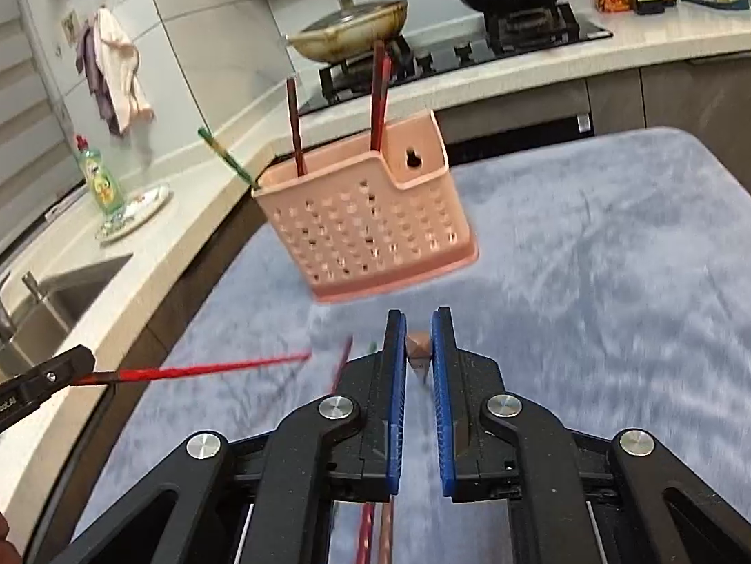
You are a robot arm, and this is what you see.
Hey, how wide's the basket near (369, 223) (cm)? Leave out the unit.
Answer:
17.9
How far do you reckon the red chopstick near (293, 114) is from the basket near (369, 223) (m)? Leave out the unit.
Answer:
0.138
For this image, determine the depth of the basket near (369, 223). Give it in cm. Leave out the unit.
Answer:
39.8
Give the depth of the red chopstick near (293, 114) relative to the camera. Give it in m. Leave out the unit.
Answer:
0.414
